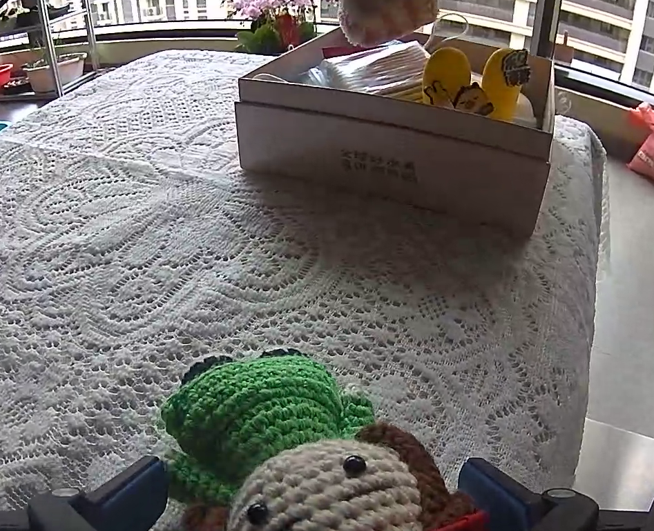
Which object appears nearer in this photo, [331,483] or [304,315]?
[331,483]

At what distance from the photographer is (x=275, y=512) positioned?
98 millimetres

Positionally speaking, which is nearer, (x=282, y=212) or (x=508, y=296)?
(x=508, y=296)

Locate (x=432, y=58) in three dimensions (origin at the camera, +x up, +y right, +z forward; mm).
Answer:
(125, 63, 286)

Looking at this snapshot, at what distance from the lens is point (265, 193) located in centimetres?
32.9

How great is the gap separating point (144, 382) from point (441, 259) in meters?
0.17

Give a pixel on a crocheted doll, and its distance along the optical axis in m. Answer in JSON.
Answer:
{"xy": [324, 512], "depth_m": 0.096}

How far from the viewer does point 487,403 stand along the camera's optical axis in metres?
0.20

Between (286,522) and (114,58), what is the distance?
2.74 metres

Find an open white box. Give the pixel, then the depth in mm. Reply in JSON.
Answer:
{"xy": [393, 146], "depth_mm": 299}

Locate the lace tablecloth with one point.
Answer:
[62,256]

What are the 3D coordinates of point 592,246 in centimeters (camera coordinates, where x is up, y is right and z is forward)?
(1.8, 17.5, 30.9)

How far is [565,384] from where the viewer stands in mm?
211

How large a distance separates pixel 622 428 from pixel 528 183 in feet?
2.49

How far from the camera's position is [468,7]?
1.78 meters

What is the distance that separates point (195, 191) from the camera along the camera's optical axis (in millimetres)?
331

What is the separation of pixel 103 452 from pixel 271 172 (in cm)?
22.1

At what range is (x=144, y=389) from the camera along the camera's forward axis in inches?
8.08

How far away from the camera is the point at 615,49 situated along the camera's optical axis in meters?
1.63
